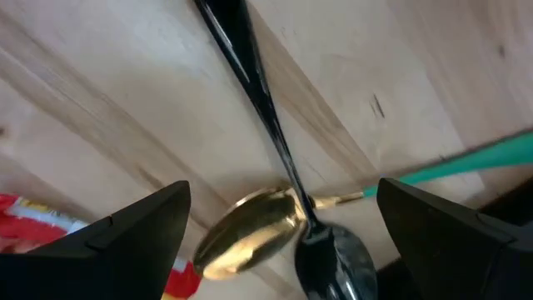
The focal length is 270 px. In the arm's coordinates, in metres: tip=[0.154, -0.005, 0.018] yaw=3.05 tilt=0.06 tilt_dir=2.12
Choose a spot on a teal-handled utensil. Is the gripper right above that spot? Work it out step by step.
Teal-handled utensil: pixel (475, 158)
Going straight down, the gripper lands at: (283, 159)
Offset right in the picture ≈ 0.107 m
Offset up in the picture ≈ -0.003 m
Picture right, in the arm's axes = (cos(yaw), sin(yaw)) = (cos(3.05), sin(3.05)) = (-0.996, 0.091)
Picture up, in the arm's axes = (-sin(yaw), cos(yaw)) = (-0.091, -0.996)
Move = offset right × picture right + offset up × picture up = 0.107 × (-0.996, 0.091) + (-0.003) × (-0.091, -0.996) = (-0.106, 0.013) m
New position = tip + move = (0.154, -0.005) + (-0.106, 0.013) = (0.048, 0.008) m
Distance to move = √((-0.106)² + 0.013²) = 0.107 m
Lined up (within 0.02 m)? 0.107 ≥ 0.02, so no
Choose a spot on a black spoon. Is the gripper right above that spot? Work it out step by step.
Black spoon: pixel (259, 100)
Going straight down, the gripper lands at: (283, 159)
Offset right in the picture ≈ -0.012 m
Offset up in the picture ≈ 0.031 m
Picture right, in the arm's axes = (cos(yaw), sin(yaw)) = (cos(3.05), sin(3.05)) = (-0.996, 0.091)
Picture up, in the arm's axes = (-sin(yaw), cos(yaw)) = (-0.091, -0.996)
Move = offset right × picture right + offset up × picture up = -0.012 × (-0.996, 0.091) + 0.031 × (-0.091, -0.996) = (0.009, -0.032) m
New position = tip + move = (0.154, -0.005) + (0.009, -0.032) = (0.163, -0.037) m
Distance to move = √(0.009² + (-0.032)²) = 0.033 m
Lined up (within 0.02 m)? 0.033 ≥ 0.02, so no
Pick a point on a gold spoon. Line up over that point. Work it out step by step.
Gold spoon: pixel (251, 229)
Going straight down, the gripper lands at: (283, 159)
Offset right in the picture ≈ -0.016 m
Offset up in the picture ≈ -0.029 m
Picture right, in the arm's axes = (cos(yaw), sin(yaw)) = (cos(3.05), sin(3.05)) = (-0.996, 0.091)
Picture up, in the arm's axes = (-sin(yaw), cos(yaw)) = (-0.091, -0.996)
Move = offset right × picture right + offset up × picture up = -0.016 × (-0.996, 0.091) + (-0.029) × (-0.091, -0.996) = (0.019, 0.027) m
New position = tip + move = (0.154, -0.005) + (0.019, 0.027) = (0.173, 0.022) m
Distance to move = √(0.019² + 0.027²) = 0.033 m
Lined up before moving (within 0.02 m)? 0.033 ≥ 0.02, so no
